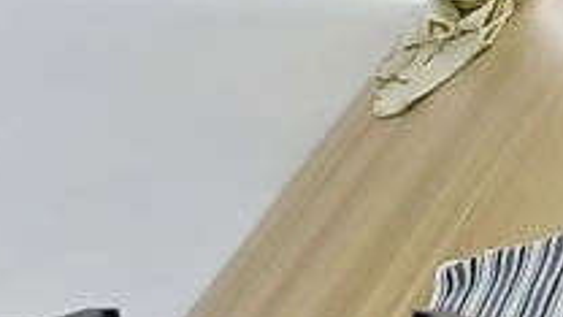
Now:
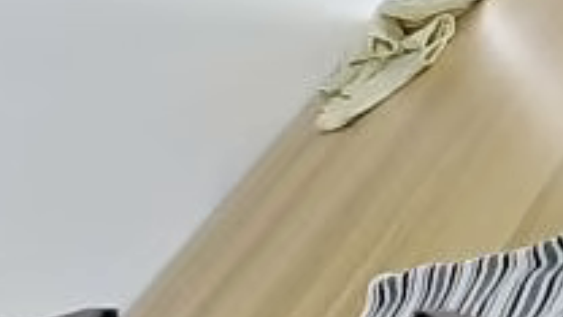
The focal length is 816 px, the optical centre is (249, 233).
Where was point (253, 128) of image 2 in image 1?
[308, 121]
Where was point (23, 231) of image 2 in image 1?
[90, 234]
